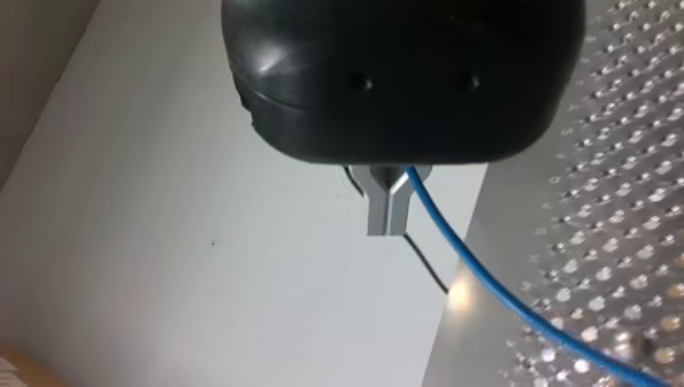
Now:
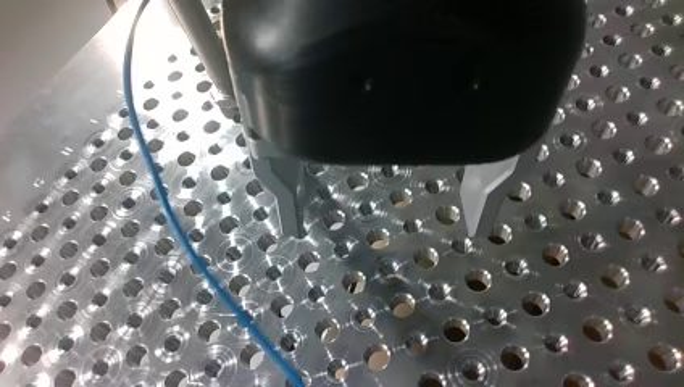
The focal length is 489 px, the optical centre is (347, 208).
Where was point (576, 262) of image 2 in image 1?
out of view
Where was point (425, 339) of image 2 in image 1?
out of view
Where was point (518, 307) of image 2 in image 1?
out of view
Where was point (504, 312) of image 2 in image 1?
out of view
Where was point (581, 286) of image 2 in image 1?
out of view
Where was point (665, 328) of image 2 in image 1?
out of view
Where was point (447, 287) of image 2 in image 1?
out of view
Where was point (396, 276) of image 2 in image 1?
out of view
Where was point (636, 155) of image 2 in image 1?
out of view
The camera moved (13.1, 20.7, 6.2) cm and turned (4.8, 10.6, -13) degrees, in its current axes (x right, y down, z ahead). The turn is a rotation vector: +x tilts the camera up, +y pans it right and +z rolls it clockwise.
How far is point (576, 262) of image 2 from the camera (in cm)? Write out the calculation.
Same point in image 1: out of view, so can't triangulate
Estimated depth ≈ 17.3 cm
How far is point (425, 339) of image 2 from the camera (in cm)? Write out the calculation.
Same point in image 1: out of view, so can't triangulate
Estimated depth ≈ 16.9 cm
